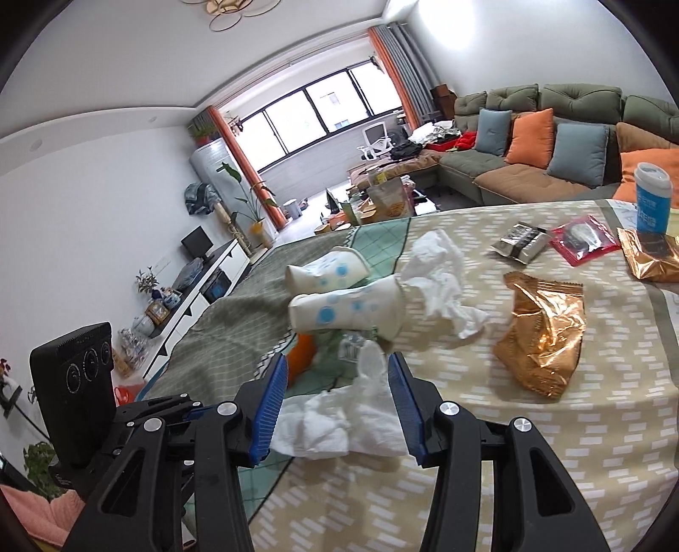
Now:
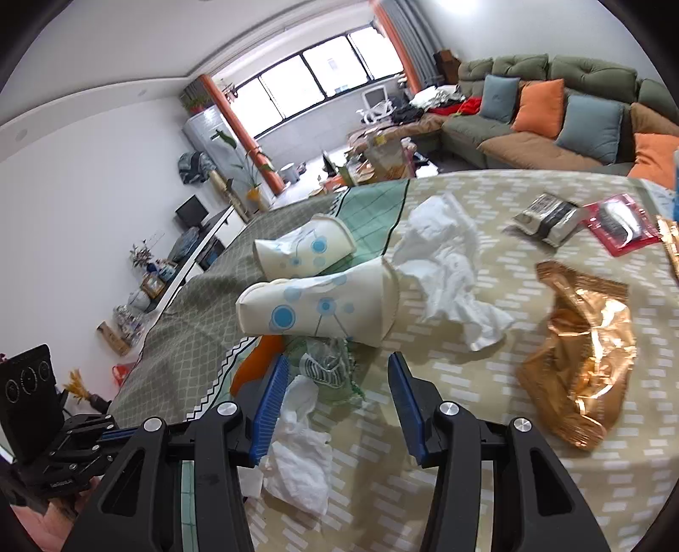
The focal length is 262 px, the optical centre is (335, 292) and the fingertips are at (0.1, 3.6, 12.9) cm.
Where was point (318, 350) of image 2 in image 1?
[352, 337]
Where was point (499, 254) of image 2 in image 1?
[480, 273]
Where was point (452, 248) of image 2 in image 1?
[444, 269]
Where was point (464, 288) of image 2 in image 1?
[453, 296]
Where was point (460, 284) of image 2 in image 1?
[449, 293]
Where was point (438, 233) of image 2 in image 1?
[433, 258]
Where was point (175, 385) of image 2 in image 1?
[211, 386]
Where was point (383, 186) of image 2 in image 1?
[388, 223]
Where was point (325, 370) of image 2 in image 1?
[358, 351]
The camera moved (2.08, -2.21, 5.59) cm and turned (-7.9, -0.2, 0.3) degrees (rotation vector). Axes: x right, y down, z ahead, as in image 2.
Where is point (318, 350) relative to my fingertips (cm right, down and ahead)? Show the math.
Same point in image 1: (352, 337)
Lens distortion: small
Without the rotation = (352, 337) rotated by (7.9, 0.2, -0.3) degrees = (353, 300)
Shift in y = 300 - 350 = -50 px
Pixels from centre = 300 - 292 = 8 px
Depth = (focal length * move down - pixels from centre * move ahead) / shift = (262 * (-2.21) - 8 * 5.59) / (-50) = (-579.02 - 44.72) / (-50) = -623.74 / (-50) = 12.5 cm
Right of the camera = (x - centre x) * depth / focal length = (318 - 335) * 12.5 / 262 = -0.8 cm
Down from the camera = (y - centre y) * depth / focal length = (350 - 292) * 12.5 / 262 = 2.8 cm
From the fingertips = (right, down, depth) - fingertips = (-0.8, 2.8, 12.5) - (0.1, 3.6, 12.9) = (-0.9, -0.8, -0.4) cm
Between the fingers? yes
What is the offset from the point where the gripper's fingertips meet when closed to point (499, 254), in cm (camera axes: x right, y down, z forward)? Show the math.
Same point in image 1: (480, 273)
Lens distortion: too large to triangulate
Depth ~ 16.1 cm
Right of the camera ~ 11.9 cm
Down from the camera ~ -2.7 cm
From the fingertips = (right, down, depth) - fingertips = (11.9, -2.7, 16.1) - (0.1, 3.6, 12.9) = (11.8, -6.3, 3.2) cm
Between the fingers? no
